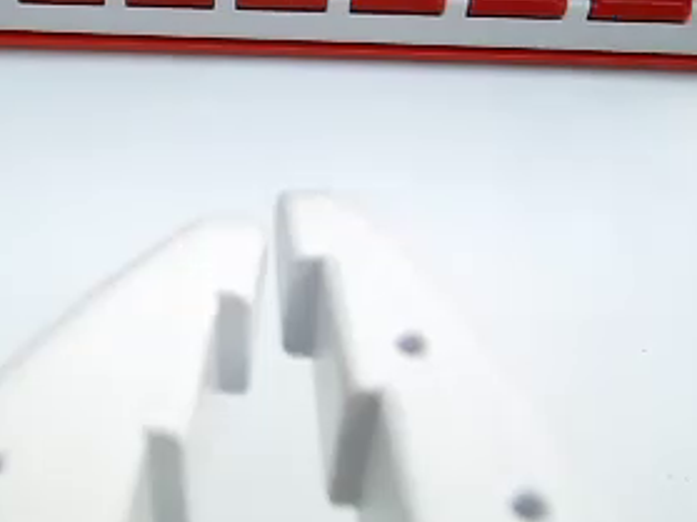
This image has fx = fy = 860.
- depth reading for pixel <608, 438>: 25.6 centimeters
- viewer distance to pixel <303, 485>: 24.5 centimeters
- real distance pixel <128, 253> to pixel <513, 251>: 10.8 centimeters
